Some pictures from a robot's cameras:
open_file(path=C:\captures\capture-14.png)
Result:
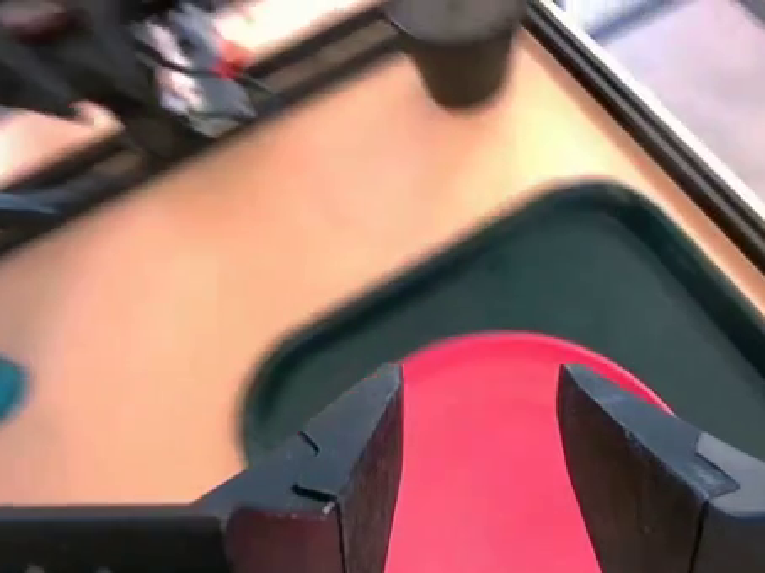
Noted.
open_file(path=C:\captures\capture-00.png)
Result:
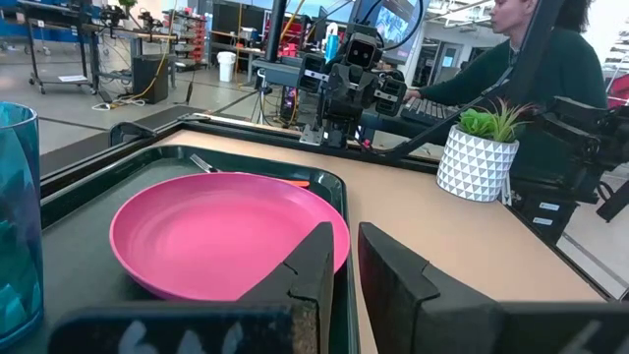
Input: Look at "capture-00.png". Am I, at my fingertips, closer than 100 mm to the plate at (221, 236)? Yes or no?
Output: No.
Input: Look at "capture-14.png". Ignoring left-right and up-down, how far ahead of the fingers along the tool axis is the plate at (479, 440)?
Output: About 230 mm.
